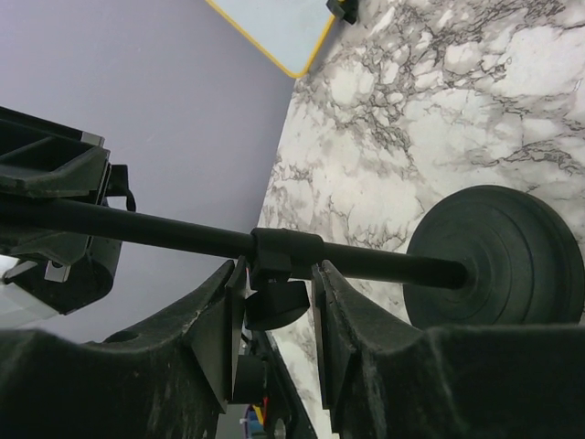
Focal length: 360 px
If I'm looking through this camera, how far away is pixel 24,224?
Roughly 11.8 centimeters.
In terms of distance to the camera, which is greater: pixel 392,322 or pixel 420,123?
Pixel 420,123.
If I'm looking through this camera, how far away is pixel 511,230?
Roughly 18.1 centimeters.
